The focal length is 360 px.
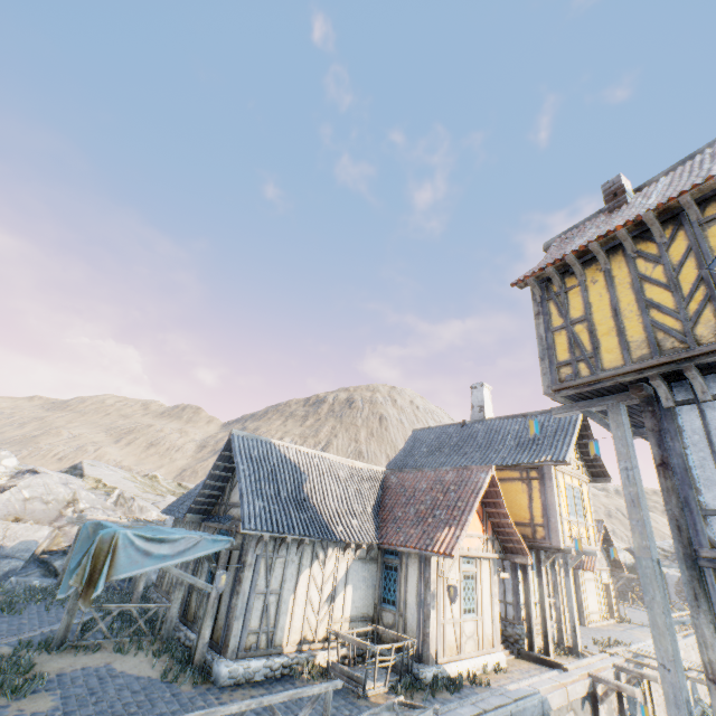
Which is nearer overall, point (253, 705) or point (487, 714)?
point (253, 705)

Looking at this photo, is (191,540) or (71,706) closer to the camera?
(71,706)

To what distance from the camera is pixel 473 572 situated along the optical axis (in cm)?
1282

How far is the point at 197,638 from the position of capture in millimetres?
9477

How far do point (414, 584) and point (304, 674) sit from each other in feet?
13.0

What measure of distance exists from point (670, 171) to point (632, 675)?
1729 centimetres

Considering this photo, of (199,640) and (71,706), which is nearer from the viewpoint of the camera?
(71,706)

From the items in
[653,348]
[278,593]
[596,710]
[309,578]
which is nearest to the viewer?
[653,348]

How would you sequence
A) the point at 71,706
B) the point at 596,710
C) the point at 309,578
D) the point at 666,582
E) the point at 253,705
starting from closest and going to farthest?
the point at 253,705 → the point at 71,706 → the point at 309,578 → the point at 596,710 → the point at 666,582

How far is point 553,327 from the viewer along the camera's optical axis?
8.41 meters

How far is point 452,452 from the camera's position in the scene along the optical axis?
19.1 m

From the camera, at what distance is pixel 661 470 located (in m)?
6.48

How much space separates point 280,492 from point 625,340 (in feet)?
33.9

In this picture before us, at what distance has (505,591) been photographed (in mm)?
14953

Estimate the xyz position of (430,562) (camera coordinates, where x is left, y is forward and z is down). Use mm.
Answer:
(-2329, 11555, 6590)

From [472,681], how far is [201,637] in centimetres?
781

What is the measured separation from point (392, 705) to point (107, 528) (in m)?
8.17

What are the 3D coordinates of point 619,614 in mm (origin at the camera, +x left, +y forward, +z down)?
(-17604, 24125, 17302)

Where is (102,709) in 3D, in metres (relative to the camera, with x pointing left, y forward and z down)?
(5.08, 7.11, 6.99)

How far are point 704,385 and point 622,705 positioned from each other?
14.9 m

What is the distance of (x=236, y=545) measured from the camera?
34.5 feet

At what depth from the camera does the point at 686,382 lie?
6.42 metres

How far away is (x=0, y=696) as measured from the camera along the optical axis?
7.15 m
